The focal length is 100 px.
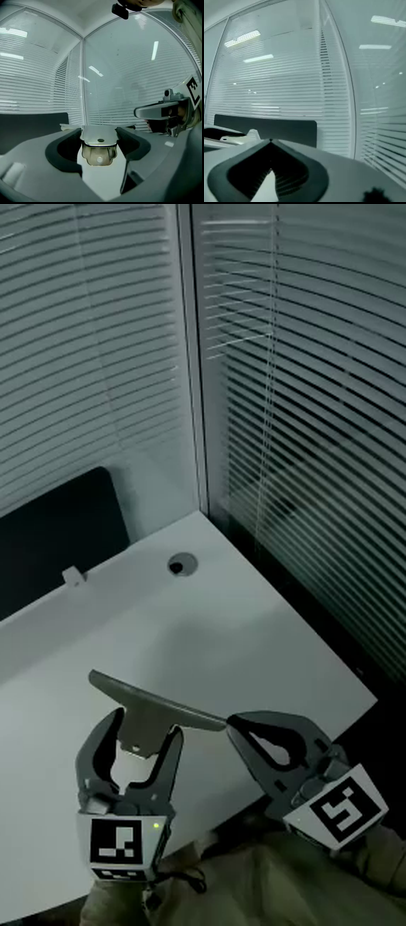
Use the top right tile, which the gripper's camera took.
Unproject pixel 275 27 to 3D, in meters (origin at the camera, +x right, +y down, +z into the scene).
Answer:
(-0.193, -0.562, 0.625)

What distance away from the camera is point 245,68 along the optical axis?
61.7 cm

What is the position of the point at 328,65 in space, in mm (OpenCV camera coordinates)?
(145, -203, 586)

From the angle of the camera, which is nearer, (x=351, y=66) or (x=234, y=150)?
(x=234, y=150)

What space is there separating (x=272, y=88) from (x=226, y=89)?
406mm

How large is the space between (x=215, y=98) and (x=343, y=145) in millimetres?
982

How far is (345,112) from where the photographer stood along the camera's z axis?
56.4 centimetres

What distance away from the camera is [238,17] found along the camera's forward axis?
66.5cm

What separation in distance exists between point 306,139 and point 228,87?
665mm

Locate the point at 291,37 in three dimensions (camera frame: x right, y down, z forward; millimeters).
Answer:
(-67, -433, 611)

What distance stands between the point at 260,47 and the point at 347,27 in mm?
626

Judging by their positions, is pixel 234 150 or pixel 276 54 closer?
pixel 234 150

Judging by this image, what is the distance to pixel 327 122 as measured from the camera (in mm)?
568

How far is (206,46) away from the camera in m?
0.66

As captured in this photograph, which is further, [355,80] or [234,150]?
[355,80]

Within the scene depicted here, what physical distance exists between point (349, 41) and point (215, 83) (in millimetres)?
1071

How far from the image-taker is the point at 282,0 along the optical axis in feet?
2.13

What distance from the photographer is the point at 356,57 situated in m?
0.55

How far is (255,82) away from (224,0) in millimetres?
1452

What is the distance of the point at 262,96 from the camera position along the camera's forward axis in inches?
23.42

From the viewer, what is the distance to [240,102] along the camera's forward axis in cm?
60.3
